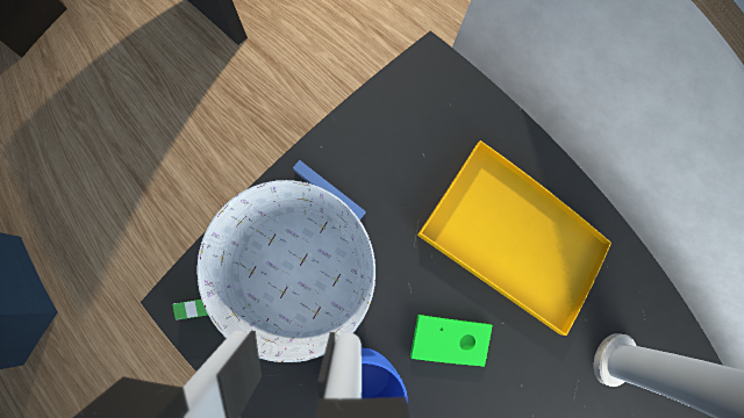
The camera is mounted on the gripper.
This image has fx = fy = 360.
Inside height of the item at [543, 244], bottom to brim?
18 millimeters.
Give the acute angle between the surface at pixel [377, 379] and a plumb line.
90 degrees.
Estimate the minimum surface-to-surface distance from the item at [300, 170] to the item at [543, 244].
80 millimeters.
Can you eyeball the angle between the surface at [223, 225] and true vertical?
8 degrees.
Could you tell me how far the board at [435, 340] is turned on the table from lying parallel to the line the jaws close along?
12 degrees.
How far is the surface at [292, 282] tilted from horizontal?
0 degrees.
